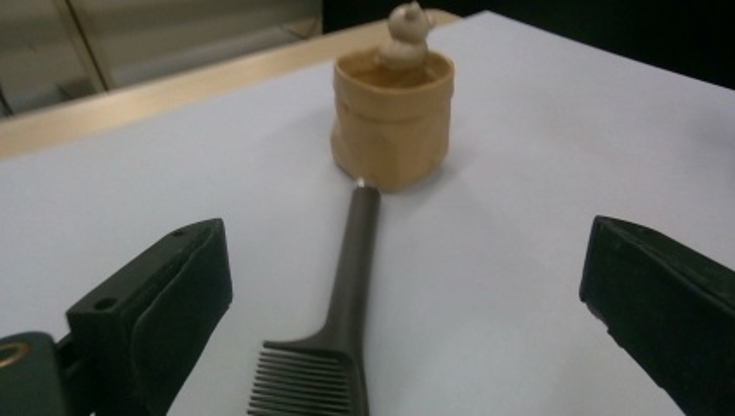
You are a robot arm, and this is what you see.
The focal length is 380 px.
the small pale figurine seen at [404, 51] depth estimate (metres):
0.24
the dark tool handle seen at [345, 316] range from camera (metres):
0.18
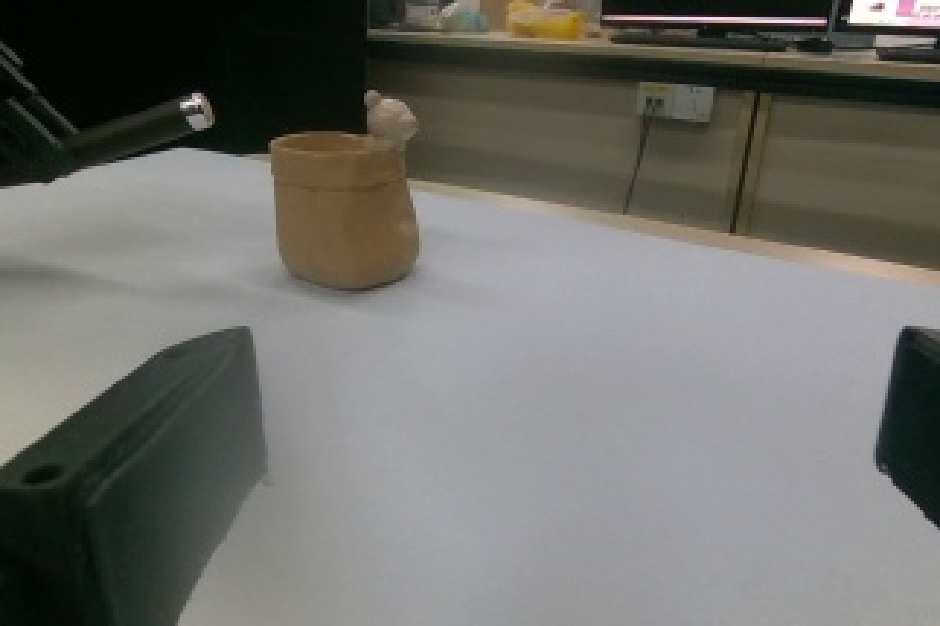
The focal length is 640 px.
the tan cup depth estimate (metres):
0.35
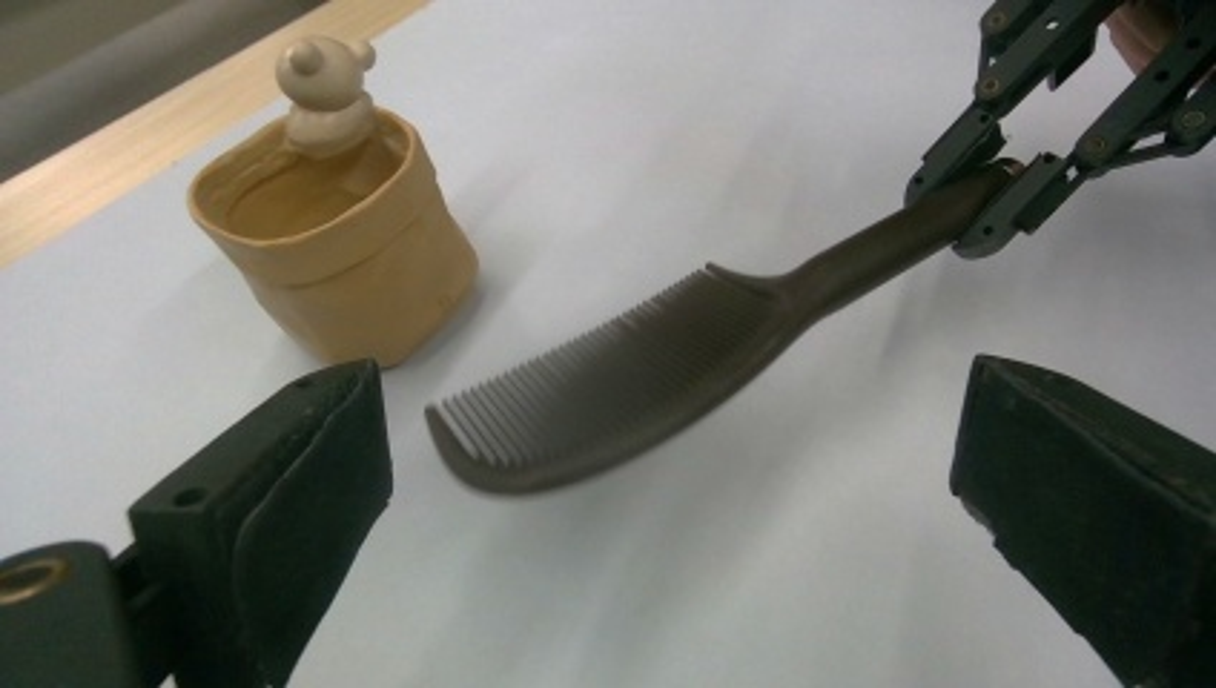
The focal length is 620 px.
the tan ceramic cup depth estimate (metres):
0.19
